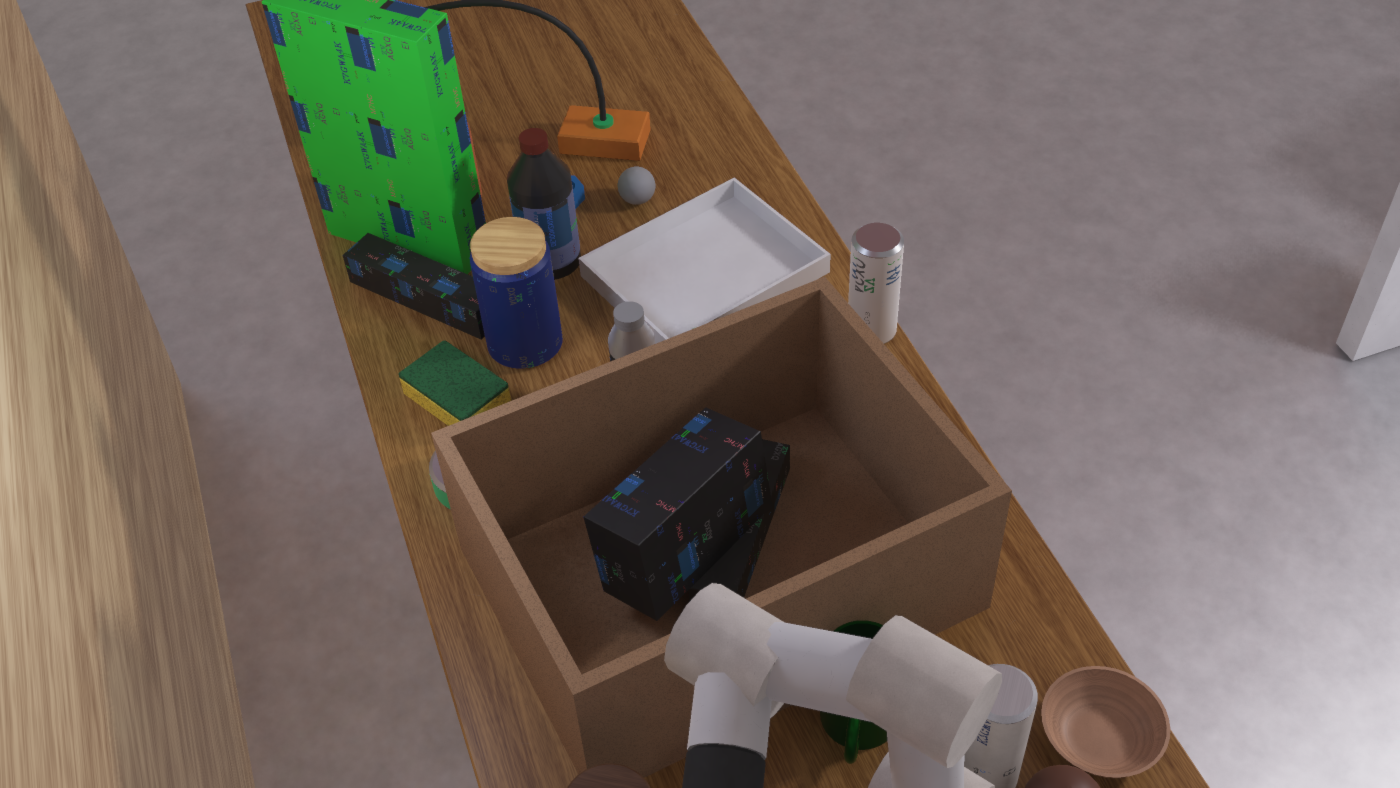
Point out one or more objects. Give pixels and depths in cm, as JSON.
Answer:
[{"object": "box", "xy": [382, 121], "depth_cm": 155.7}, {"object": "jar", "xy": [516, 292], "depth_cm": 149.3}]

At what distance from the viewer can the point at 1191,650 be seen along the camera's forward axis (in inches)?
82.63

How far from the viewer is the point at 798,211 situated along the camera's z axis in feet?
5.705

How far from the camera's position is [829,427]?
1.506 meters

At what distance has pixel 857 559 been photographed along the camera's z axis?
118.8 cm

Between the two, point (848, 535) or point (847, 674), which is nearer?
point (847, 674)

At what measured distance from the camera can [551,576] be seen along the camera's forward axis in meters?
1.393

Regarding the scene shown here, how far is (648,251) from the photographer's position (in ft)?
5.566

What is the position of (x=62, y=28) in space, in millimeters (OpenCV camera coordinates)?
(-1408, -807, 3280)

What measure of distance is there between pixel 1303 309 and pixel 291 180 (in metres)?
1.882

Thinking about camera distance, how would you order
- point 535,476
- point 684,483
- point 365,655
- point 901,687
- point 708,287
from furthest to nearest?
point 365,655
point 708,287
point 535,476
point 684,483
point 901,687

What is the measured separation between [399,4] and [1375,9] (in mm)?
2432

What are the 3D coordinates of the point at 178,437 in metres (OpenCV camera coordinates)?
(-0.805, 0.067, 2.292)

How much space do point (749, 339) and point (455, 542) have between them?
34.3 cm

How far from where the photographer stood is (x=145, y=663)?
151.9 cm

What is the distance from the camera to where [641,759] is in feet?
4.031

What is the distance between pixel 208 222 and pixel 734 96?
133.9cm

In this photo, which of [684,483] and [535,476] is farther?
[535,476]
